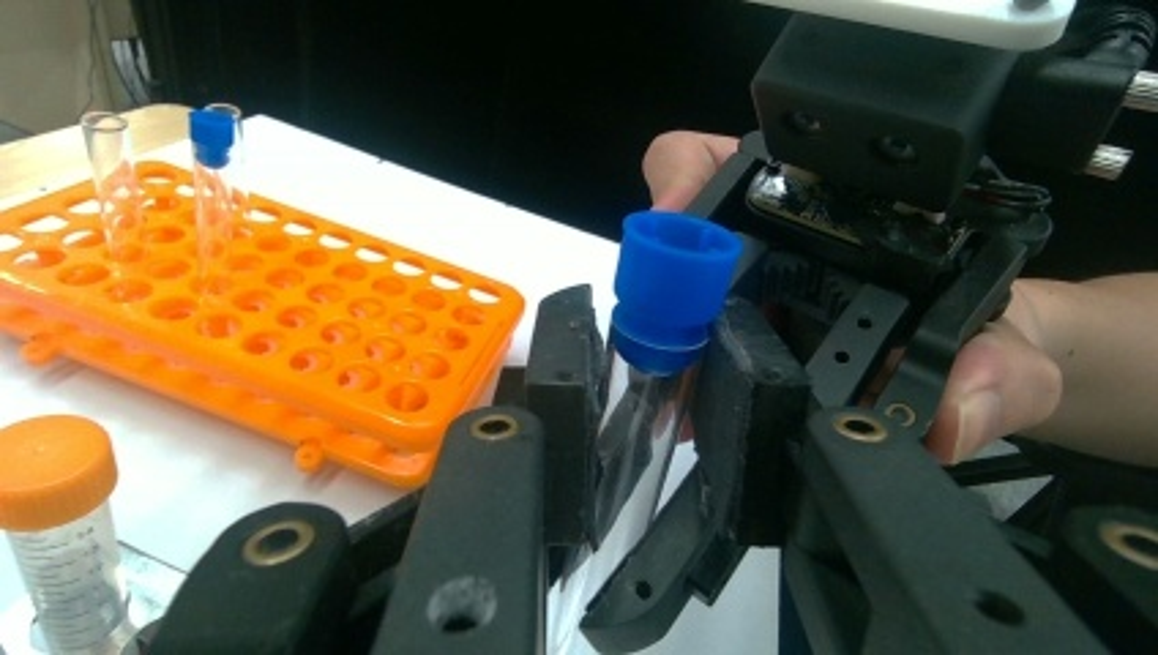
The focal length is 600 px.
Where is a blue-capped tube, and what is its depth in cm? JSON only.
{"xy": [214, 121], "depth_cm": 24.0}
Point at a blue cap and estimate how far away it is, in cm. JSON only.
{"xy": [689, 304], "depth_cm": 8.5}
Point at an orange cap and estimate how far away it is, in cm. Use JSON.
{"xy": [58, 465], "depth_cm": 11.2}
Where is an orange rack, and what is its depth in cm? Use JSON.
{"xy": [340, 347], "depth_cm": 26.4}
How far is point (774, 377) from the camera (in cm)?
7.5
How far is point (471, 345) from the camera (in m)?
0.286
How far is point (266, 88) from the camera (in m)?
1.276
